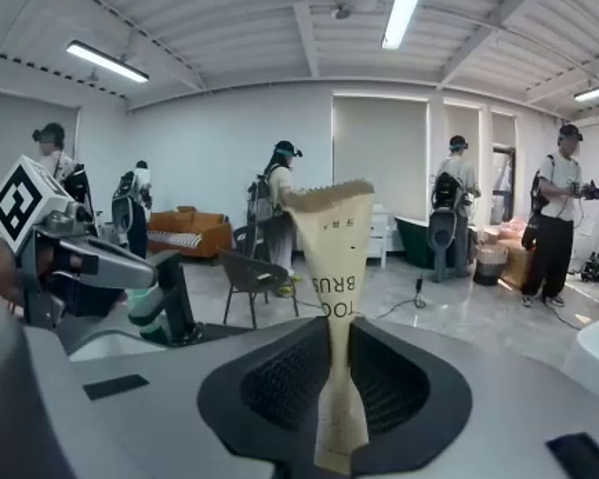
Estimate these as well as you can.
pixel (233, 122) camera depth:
2.98 m
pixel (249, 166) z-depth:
3.09 m
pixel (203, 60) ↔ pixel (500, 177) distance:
5.15 m
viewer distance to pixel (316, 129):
2.82 m
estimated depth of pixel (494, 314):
1.30 m
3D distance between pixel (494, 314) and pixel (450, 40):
3.00 m
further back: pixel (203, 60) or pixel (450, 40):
pixel (203, 60)
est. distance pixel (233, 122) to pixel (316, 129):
1.31 m
